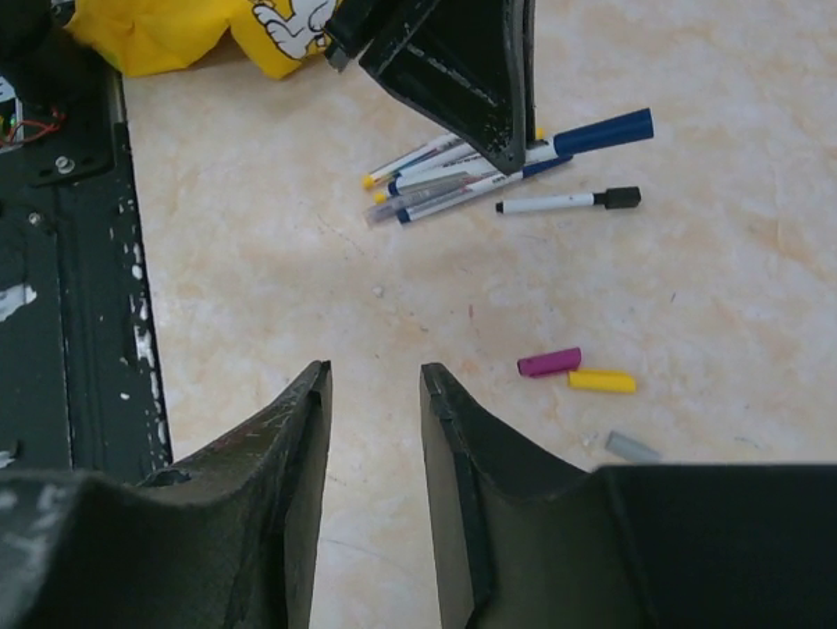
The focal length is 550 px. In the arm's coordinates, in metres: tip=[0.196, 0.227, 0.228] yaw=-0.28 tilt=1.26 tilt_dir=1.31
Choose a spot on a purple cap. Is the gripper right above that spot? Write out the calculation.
Purple cap: at (563, 361)
Going straight down, the gripper lands at: (400, 460)
Gap right in the picture ≈ 0.107 m
Gap up in the picture ≈ 0.061 m
Picture right, in the arm's axes = (cos(yaw), sin(yaw)) = (cos(-0.28), sin(-0.28)) = (0.961, -0.276)
Picture up, in the arm's axes = (-sin(yaw), cos(yaw)) = (0.276, 0.961)
Move = gap right * picture right + gap up * picture up = 0.107 * (0.961, -0.276) + 0.061 * (0.276, 0.961) = (0.120, 0.029) m
New position = tip + move = (0.196, 0.227) + (0.120, 0.029) = (0.316, 0.256) m
Distance to move = sqrt(0.120^2 + 0.029^2) = 0.123 m
Lined up (within 0.02 m)? 0.123 >= 0.02, so no
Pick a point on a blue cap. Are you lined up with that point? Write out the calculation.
Blue cap: at (634, 127)
Going straight down, the gripper lands at: (400, 460)
Gap right in the picture ≈ 0.100 m
Gap up in the picture ≈ 0.110 m
Picture right, in the arm's axes = (cos(yaw), sin(yaw)) = (cos(-0.28), sin(-0.28)) = (0.961, -0.276)
Picture up, in the arm's axes = (-sin(yaw), cos(yaw)) = (0.276, 0.961)
Move = gap right * picture right + gap up * picture up = 0.100 * (0.961, -0.276) + 0.110 * (0.276, 0.961) = (0.126, 0.078) m
New position = tip + move = (0.196, 0.227) + (0.126, 0.078) = (0.322, 0.305) m
Distance to move = sqrt(0.126^2 + 0.078^2) = 0.148 m
Lined up (within 0.02 m)? 0.148 >= 0.02, so no
